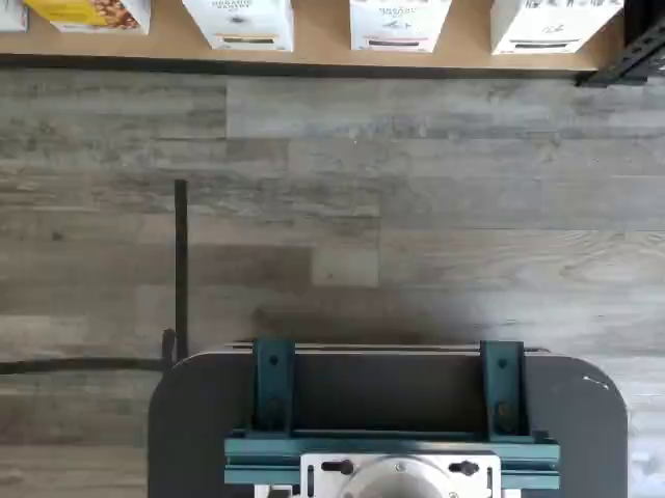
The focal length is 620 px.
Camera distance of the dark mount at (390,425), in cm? around 66.0 centimetres
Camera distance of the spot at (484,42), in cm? around 92.2 centimetres
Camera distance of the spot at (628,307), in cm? around 97.9 centimetres
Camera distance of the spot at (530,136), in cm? around 98.6 centimetres
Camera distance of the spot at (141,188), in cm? around 99.9 centimetres
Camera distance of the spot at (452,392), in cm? around 65.9 centimetres
